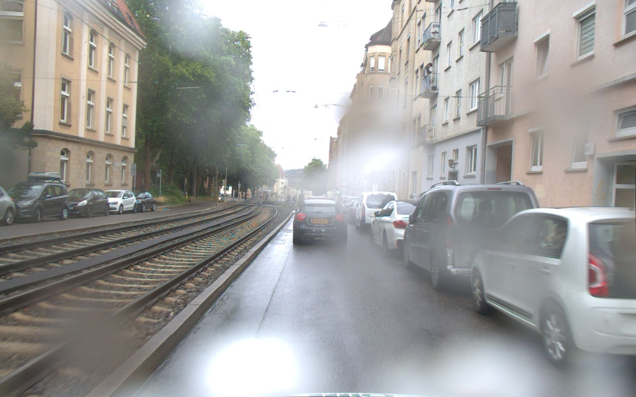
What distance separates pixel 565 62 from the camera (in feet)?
49.5

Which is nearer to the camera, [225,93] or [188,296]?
[188,296]

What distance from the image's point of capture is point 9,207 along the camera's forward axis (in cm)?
2012

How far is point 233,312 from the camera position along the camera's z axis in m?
6.98

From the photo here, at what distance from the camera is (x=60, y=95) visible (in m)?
34.5

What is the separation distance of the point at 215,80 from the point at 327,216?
38.6m

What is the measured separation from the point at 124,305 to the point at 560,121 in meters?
12.7

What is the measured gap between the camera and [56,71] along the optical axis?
33.3m

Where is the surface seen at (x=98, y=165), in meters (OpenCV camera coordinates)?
(-16.91, -2.11, 40.22)

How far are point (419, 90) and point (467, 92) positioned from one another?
11683 mm

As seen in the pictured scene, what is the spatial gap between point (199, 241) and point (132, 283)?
7.85m

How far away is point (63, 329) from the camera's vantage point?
6.08m

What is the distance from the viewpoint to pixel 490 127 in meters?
21.1

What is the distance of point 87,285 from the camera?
887 cm

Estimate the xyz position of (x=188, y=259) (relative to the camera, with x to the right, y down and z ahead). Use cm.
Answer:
(-326, 148, 1293)

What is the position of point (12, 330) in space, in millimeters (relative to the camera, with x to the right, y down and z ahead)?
(-3392, 1409, 5835)

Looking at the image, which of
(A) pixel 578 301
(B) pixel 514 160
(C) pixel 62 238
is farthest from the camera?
(B) pixel 514 160

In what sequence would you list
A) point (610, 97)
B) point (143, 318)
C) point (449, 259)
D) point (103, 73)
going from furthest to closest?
point (103, 73), point (610, 97), point (449, 259), point (143, 318)

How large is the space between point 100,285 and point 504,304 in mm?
6346

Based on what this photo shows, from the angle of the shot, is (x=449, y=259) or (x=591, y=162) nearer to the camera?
(x=449, y=259)

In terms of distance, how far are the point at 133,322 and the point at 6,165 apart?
3013cm

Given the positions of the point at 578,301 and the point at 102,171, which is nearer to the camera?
the point at 578,301

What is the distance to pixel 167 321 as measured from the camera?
6.34m
